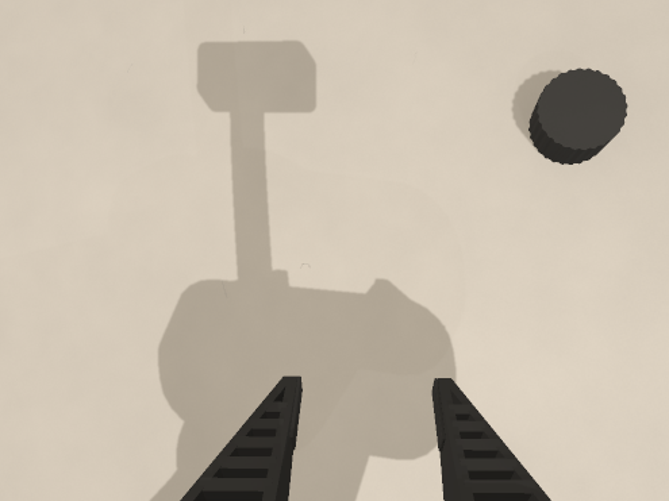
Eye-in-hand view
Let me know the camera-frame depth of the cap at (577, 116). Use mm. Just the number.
175
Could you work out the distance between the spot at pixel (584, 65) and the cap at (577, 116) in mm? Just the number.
38
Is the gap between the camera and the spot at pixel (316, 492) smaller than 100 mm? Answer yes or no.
No
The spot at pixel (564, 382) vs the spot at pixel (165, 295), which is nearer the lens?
spot at pixel (564, 382)
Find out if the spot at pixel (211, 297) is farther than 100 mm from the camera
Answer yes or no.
Yes
